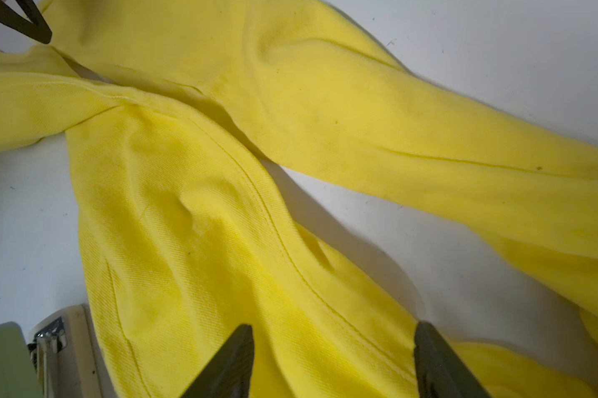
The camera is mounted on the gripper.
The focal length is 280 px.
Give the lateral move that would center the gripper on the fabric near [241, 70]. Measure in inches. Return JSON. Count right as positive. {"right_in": -3.0}
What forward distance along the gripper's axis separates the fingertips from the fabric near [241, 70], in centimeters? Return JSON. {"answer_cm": 20.0}
